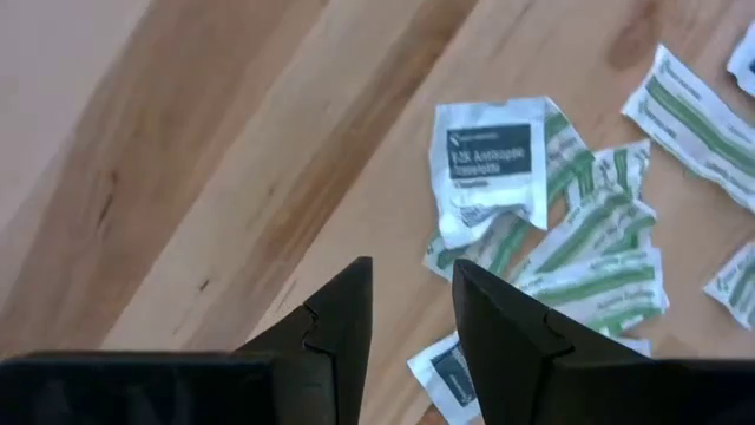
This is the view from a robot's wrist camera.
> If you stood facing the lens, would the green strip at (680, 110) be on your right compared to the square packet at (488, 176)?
No
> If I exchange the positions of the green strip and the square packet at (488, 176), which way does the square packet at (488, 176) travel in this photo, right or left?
Right
